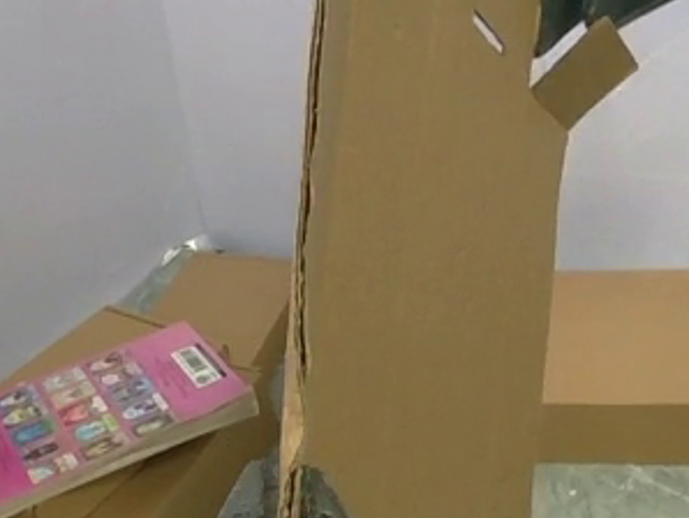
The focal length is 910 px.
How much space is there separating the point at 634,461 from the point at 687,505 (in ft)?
0.17

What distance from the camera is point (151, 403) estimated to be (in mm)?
618

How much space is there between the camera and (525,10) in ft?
1.20

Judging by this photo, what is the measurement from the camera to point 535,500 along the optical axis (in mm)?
643

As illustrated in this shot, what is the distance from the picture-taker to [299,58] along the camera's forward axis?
0.93 meters

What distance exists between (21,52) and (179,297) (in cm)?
26.0

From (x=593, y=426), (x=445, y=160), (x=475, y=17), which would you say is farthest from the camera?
(x=593, y=426)

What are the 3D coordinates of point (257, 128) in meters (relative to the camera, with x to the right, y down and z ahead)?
(-0.094, -0.136, 0.984)

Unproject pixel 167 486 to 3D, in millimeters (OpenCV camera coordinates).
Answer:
(-121, 156, 602)

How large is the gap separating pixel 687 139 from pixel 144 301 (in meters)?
0.54

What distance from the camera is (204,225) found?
107.6cm

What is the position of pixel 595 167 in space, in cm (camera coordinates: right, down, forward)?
(22.8, -8.1, 85.6)

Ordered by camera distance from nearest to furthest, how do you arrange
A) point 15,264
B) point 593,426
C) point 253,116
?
point 593,426 < point 15,264 < point 253,116

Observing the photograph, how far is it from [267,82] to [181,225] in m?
0.20

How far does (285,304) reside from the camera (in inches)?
33.33

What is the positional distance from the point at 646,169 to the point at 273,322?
36.1 cm

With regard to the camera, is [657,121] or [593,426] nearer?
[593,426]

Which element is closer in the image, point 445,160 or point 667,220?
point 445,160

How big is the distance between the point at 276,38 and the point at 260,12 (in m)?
0.03

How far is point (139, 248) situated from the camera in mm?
979

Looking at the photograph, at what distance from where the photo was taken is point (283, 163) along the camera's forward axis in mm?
992

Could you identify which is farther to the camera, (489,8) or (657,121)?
(657,121)

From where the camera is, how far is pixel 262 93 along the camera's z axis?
96.2cm
